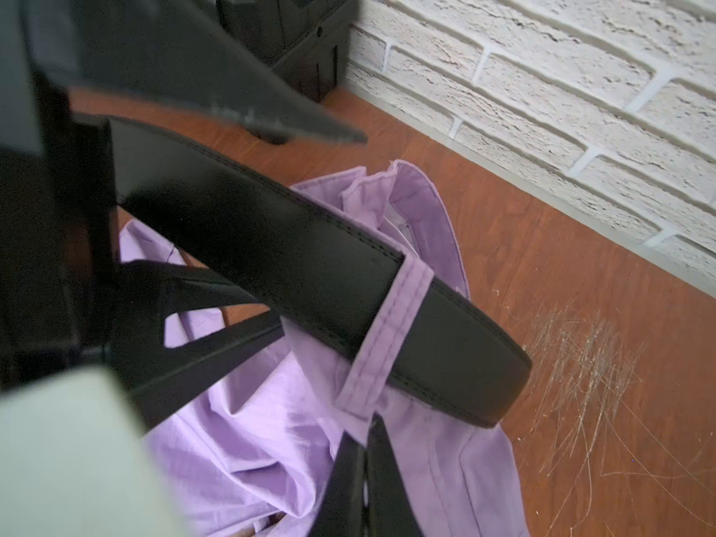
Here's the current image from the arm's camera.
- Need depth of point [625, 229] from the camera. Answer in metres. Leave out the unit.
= 0.404
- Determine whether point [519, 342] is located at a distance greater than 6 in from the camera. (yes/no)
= yes
